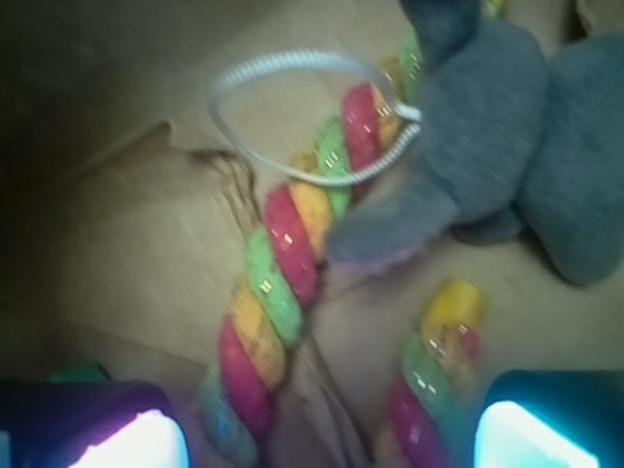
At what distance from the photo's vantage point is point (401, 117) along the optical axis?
0.332ft

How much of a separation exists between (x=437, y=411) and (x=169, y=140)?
0.335 feet

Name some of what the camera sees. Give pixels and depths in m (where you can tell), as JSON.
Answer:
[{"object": "grey plush toy", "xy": [497, 146], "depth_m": 0.085}, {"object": "multicolored rope", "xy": [273, 272]}]

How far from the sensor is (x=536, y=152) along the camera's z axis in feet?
0.289

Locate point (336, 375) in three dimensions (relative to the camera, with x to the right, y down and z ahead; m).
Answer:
(0.006, 0.037, 0.105)

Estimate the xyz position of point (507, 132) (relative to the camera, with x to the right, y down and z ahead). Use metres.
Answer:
(0.040, -0.021, 0.084)

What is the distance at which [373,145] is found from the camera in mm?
104

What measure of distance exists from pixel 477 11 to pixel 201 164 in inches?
3.03

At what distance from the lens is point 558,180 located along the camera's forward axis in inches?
3.52

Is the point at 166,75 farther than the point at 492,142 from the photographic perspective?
Yes

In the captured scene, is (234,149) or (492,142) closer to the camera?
(492,142)

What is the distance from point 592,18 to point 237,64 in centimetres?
10.1

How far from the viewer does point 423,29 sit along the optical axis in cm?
8.0

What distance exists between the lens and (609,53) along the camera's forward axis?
84mm

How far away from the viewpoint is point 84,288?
11.6 centimetres

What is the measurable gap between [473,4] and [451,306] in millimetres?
66

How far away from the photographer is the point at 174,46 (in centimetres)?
11.9

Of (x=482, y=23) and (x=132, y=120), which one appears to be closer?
(x=482, y=23)
